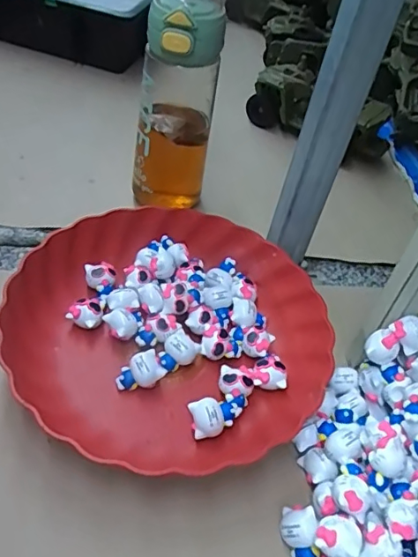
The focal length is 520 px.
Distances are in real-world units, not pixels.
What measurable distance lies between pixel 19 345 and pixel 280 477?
211mm

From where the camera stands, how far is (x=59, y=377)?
396mm

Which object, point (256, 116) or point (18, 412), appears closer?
point (18, 412)

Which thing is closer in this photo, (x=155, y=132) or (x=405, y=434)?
(x=405, y=434)

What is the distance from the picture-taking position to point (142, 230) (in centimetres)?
49.0

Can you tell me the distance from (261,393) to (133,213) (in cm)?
19.9

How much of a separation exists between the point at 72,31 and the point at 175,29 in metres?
0.477

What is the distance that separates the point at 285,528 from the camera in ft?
1.099

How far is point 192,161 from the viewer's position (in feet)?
1.737

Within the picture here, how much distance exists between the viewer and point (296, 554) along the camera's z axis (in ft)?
1.097

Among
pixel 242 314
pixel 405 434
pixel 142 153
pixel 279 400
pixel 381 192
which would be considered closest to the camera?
pixel 405 434

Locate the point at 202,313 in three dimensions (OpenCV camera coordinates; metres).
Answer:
(-0.006, 0.029, 0.438)

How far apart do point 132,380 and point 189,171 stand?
0.782 feet

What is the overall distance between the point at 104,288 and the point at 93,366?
0.071 metres

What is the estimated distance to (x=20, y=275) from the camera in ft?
1.338

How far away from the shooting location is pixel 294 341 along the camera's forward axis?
17.18 inches

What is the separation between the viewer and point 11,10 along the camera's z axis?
29.56 inches

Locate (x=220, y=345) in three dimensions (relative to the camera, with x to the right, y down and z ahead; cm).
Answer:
(0.9, 5.2, 41.8)

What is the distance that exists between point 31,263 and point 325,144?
0.254m

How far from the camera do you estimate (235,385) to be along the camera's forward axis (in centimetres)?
39.6

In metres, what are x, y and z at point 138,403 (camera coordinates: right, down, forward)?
(-0.052, 0.093, 0.395)

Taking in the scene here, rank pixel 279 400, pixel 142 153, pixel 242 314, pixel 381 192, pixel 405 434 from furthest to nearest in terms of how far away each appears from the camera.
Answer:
pixel 381 192 → pixel 142 153 → pixel 242 314 → pixel 279 400 → pixel 405 434

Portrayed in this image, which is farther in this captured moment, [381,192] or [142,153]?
[381,192]
